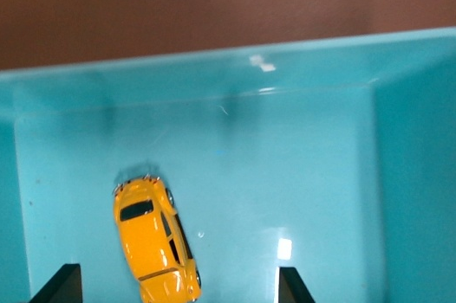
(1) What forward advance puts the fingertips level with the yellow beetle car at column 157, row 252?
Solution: ~7.9 cm.
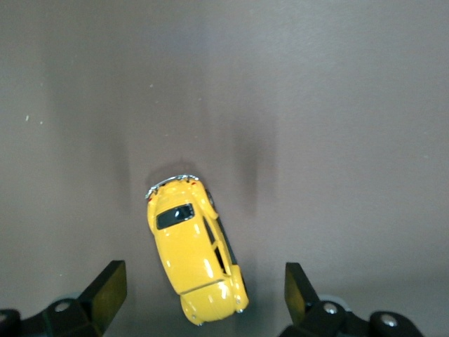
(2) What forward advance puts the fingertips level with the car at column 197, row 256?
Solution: ~1.0 cm.
